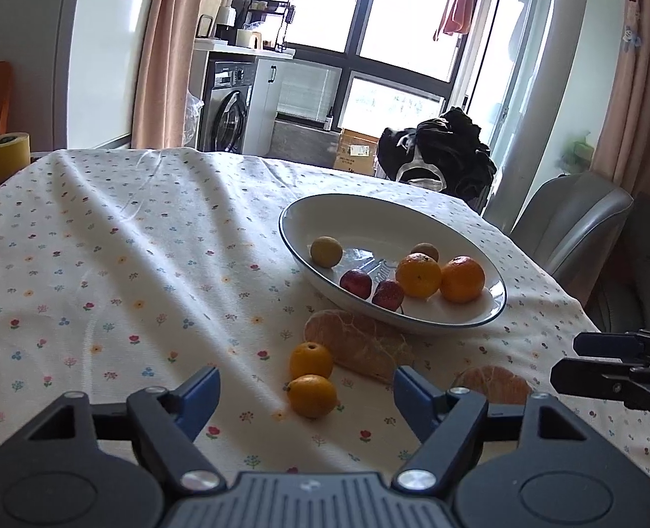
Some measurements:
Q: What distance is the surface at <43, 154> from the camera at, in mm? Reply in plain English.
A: The estimated depth of the surface at <43, 154> from the camera is 444 millimetres.
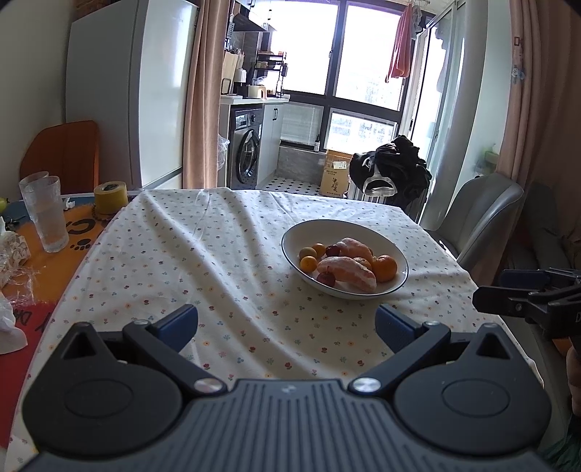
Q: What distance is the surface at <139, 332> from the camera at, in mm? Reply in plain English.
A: The estimated depth of the surface at <139, 332> from the camera is 80 millimetres.
